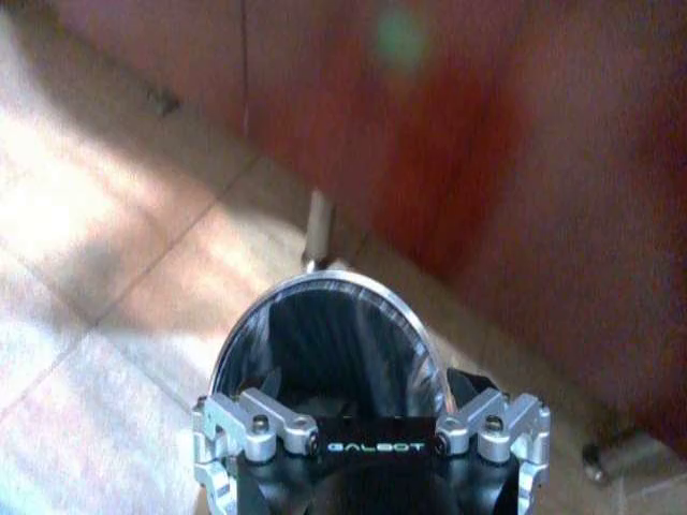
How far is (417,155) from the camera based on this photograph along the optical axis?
1.432ft

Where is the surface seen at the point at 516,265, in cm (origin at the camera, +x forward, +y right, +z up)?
(44.3, 21.7, -0.1)

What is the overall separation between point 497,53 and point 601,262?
0.212m

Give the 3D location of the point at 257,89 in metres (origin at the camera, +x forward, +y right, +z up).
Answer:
(0.511, -0.131, 0.193)

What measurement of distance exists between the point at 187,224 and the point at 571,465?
0.804 meters

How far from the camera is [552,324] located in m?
0.458

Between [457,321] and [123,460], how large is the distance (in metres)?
0.605

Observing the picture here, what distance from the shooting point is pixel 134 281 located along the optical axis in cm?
63.7

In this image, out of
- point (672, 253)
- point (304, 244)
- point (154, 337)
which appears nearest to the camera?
point (672, 253)

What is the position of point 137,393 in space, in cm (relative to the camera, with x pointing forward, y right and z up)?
(55.0, -33.0, -15.3)

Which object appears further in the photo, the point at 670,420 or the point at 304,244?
the point at 304,244

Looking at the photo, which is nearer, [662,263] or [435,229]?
[662,263]

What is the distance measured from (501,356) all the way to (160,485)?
618mm

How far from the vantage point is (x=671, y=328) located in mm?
386

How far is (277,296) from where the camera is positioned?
36.7 centimetres

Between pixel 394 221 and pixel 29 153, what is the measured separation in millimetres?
779

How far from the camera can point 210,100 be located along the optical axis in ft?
1.867

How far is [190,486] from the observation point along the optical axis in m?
0.506

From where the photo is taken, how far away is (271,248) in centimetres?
72.5

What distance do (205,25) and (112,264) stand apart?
377 millimetres

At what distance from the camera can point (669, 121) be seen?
0.996ft

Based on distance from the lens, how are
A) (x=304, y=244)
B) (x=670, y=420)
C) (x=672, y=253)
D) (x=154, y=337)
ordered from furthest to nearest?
1. (x=304, y=244)
2. (x=154, y=337)
3. (x=670, y=420)
4. (x=672, y=253)

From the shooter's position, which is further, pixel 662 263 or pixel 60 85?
pixel 60 85
